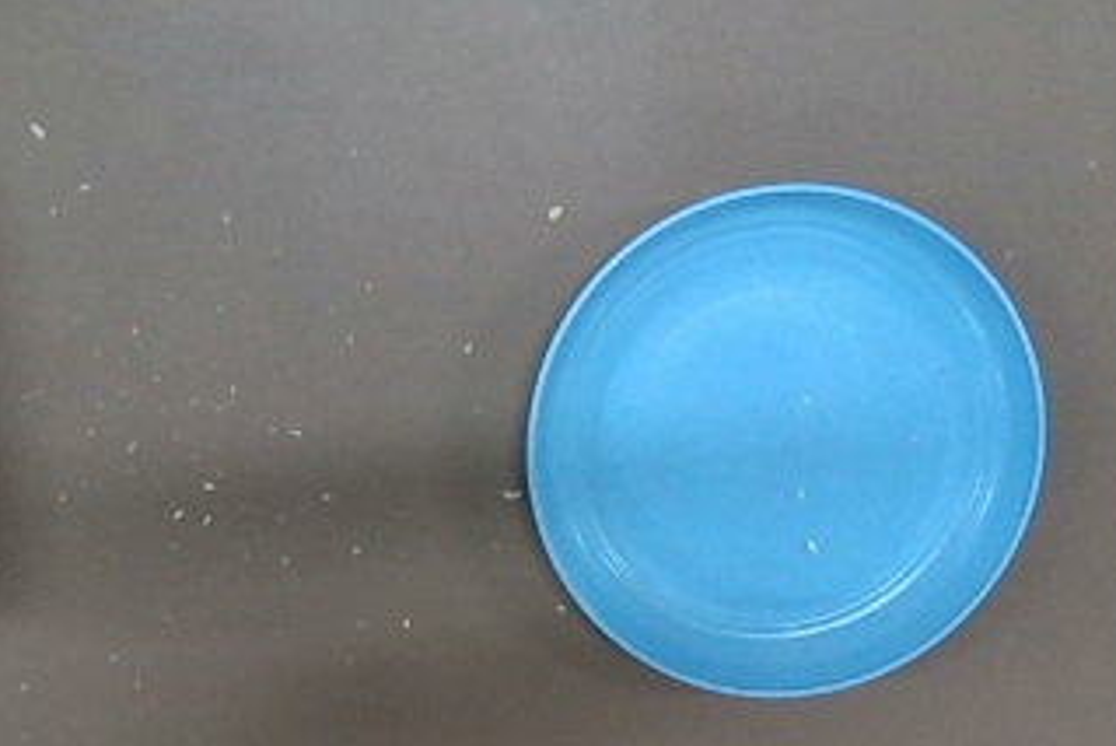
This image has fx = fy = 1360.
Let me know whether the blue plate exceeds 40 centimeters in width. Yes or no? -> no
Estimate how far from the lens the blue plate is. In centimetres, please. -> around 53.0 centimeters
